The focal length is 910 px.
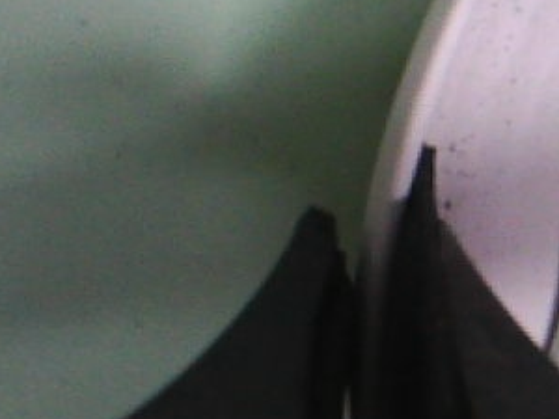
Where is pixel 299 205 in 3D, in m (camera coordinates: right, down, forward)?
(0.003, -0.001, 0.145)

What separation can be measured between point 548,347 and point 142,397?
68 millimetres

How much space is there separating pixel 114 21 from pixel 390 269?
5.2 cm

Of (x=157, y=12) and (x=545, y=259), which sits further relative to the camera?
(x=545, y=259)

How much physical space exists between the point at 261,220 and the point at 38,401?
3.9 centimetres

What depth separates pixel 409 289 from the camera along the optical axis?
0.335 ft

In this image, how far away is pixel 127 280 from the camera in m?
0.136

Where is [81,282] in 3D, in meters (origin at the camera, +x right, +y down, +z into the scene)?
(-0.027, 0.010, 0.134)

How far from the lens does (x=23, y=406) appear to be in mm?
134

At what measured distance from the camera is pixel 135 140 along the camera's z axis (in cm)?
13.3

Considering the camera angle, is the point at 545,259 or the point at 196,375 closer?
the point at 196,375

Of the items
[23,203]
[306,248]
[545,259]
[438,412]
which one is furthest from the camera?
[545,259]

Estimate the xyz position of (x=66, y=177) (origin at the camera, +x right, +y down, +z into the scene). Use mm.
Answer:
(-29, -5, 130)

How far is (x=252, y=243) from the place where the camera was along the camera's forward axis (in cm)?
14.3

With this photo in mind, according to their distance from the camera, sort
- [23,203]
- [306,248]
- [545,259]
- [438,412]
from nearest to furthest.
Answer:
[438,412]
[306,248]
[23,203]
[545,259]

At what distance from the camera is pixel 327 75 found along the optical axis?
5.65 inches

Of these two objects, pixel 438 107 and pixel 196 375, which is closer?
pixel 196 375

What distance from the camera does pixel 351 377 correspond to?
0.110m

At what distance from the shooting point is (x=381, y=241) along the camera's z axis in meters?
0.113

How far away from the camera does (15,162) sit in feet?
0.417

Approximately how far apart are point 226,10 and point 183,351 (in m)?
0.051

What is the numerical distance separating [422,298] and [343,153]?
0.055m
